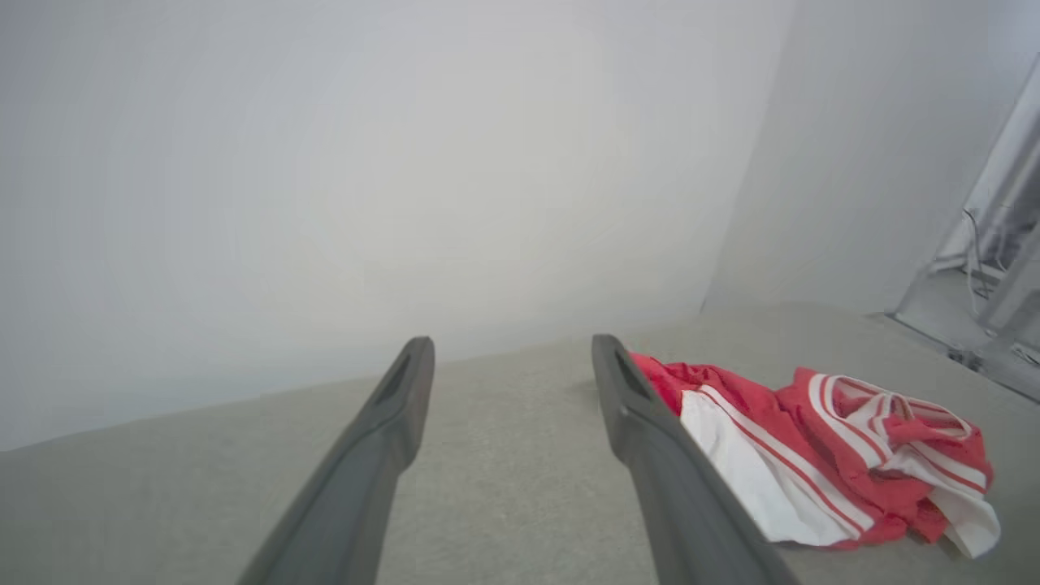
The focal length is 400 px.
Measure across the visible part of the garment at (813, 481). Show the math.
Physical size ≈ 12.2 cm
Edge pixels: (808, 544), (822, 374)
Size in the image = √((822 - 808)² + (544 - 374)²) = 171 px
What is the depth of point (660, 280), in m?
0.706
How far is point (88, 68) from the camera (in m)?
0.308
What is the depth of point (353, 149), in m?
0.420
